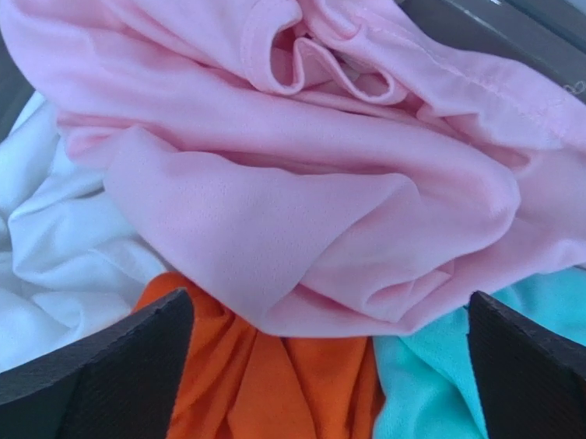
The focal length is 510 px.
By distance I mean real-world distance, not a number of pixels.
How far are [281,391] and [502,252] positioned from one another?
0.108m

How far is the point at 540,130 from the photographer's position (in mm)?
215

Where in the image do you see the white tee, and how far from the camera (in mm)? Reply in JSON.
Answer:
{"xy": [1, 258], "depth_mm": 242}

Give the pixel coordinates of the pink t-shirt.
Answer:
(342, 176)

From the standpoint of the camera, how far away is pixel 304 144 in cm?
20.6

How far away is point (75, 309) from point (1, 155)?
0.089 m

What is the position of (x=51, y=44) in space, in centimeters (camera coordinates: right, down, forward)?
(-9.8, -7.1, 21.5)

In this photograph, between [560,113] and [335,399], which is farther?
[560,113]

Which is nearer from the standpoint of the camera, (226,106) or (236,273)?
(236,273)

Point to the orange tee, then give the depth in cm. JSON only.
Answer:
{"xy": [260, 421], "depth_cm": 18.0}

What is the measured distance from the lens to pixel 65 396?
81 millimetres

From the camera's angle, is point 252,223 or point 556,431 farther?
point 252,223

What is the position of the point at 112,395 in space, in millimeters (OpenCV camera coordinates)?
(-34, 34, 97)

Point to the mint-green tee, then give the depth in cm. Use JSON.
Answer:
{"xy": [428, 421], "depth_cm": 20.1}

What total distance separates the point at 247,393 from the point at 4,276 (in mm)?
130

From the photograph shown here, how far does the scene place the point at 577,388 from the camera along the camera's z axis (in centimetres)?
7.9

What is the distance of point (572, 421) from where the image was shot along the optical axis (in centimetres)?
8.0

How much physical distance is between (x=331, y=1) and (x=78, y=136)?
0.415 ft

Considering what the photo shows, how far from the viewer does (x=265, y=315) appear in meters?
0.183

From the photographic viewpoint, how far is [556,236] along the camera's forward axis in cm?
21.2

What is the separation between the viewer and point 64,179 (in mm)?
249
